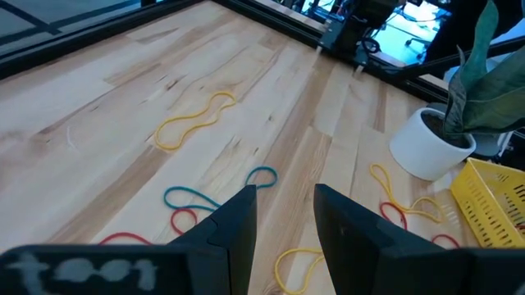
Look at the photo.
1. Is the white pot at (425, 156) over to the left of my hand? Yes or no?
no
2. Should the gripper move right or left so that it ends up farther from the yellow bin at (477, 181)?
left
